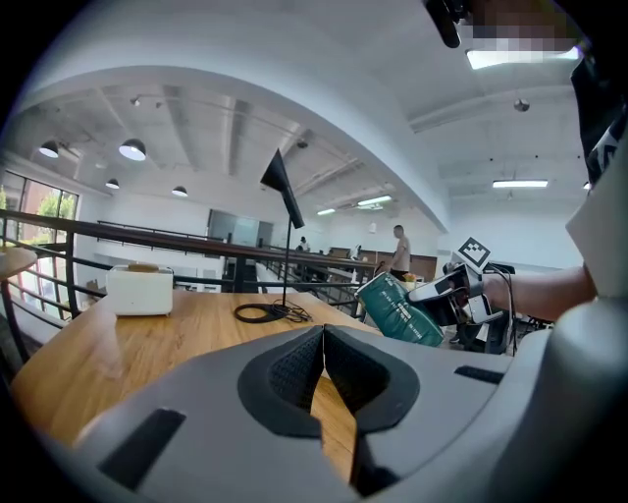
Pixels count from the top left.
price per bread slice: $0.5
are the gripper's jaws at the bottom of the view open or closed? the black tips are together, so they look closed.
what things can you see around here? there's a wooden table, a white toaster, a green packet, a black stand with a cable, a railing, ceiling lights and some people in the background.
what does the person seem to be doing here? using hand-held grippers to handle a green packet
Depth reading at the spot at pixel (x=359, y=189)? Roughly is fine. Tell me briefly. The spot at pixel (x=359, y=189) sits about 455 cm away.
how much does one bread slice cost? one bread slice costs $0.5.
